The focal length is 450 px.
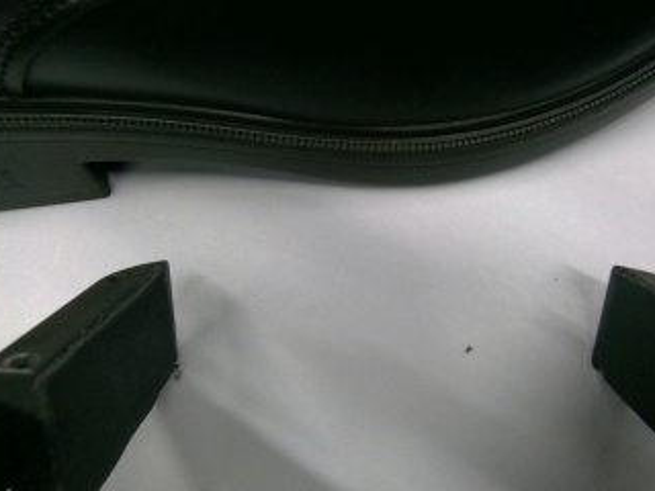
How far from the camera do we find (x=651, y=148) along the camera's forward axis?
15.6 cm

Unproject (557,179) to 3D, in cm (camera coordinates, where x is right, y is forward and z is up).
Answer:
(8.1, 15.3, 2.3)

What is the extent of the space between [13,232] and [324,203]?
10.4cm

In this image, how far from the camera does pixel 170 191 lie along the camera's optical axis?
0.154 m

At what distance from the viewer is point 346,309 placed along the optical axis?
13.8cm

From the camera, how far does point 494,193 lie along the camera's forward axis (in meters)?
0.152

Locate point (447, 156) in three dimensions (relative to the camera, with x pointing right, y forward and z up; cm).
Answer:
(3.7, 13.5, 2.7)

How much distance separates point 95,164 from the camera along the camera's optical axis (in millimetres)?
141

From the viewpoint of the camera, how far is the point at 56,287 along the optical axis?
5.44 inches

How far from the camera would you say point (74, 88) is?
11.6 centimetres

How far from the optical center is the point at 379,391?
129 mm

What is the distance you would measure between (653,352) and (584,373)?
0.042m

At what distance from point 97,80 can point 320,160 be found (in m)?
0.062

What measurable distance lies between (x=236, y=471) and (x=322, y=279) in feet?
0.196

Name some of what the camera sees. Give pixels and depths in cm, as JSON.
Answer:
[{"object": "sole", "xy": [316, 140], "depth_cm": 12.9}]
